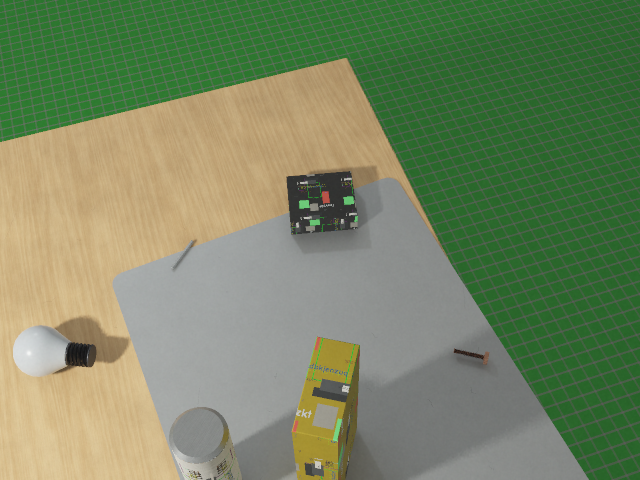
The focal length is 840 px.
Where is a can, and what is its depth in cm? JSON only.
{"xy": [204, 446], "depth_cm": 73.7}
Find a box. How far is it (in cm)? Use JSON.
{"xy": [321, 202], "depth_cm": 102.4}
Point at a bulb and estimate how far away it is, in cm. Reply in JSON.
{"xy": [49, 351], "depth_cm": 89.4}
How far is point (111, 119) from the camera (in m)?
1.151
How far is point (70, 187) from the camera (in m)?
1.083
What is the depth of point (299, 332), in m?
0.953
